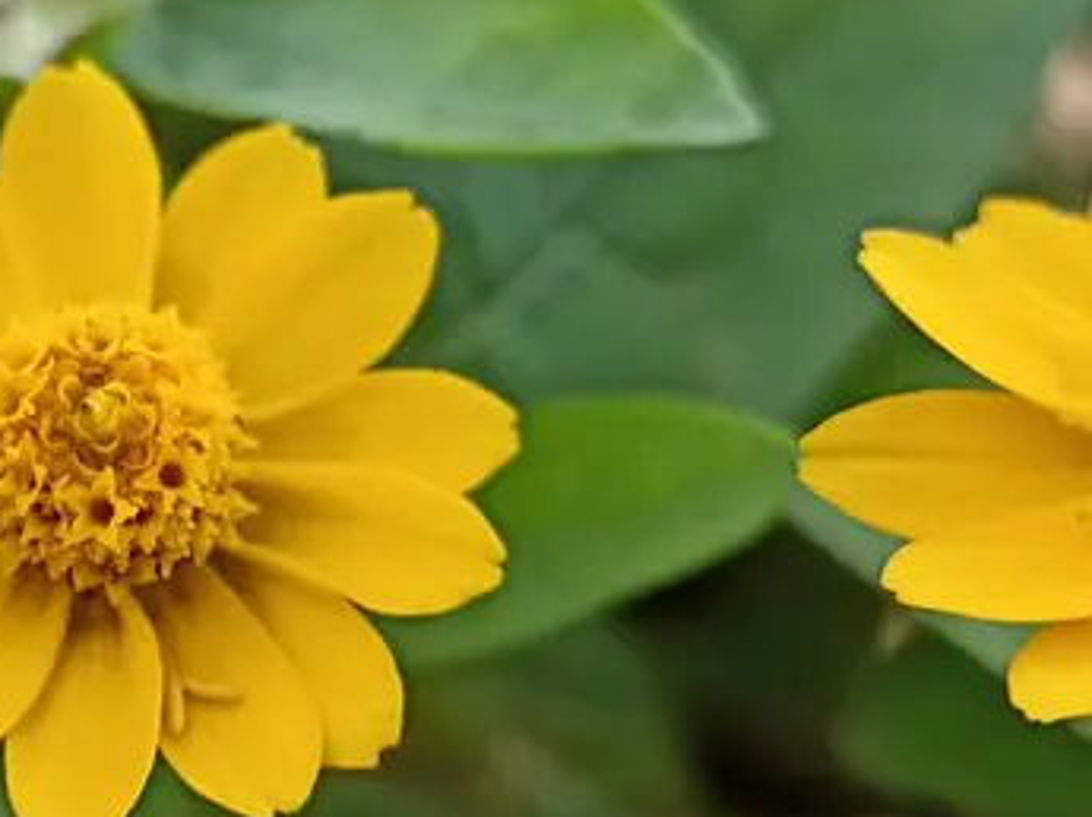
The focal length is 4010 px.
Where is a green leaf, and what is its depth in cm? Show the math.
Location: (435, 33)
Opposite edges: (137, 20), (732, 77)
Size in pixels = sqrt((732 - 137)^2 + (77 - 20)^2) = 598 px
Physical size ≈ 2.1 cm
Distance from the camera = focal length * physical size / size in pixels = 4010 * 2.1 / 598 = 14.1 cm
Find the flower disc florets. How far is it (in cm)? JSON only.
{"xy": [102, 448], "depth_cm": 12.8}
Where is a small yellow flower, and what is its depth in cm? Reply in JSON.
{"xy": [112, 467], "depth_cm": 12.8}
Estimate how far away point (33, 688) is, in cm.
12.4
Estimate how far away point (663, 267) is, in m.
0.150
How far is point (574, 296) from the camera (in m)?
0.150
